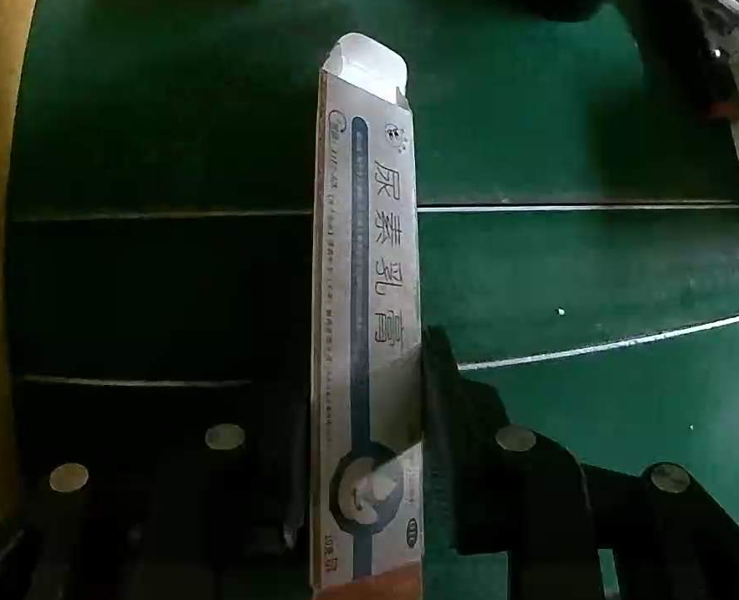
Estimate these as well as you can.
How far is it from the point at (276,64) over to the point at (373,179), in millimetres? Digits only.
56
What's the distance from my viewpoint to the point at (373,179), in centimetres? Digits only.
12.0
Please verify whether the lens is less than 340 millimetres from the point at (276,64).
Yes
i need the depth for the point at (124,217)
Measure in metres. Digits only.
0.130
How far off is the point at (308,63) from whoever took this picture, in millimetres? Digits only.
145
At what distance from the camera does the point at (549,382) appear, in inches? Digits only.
5.7
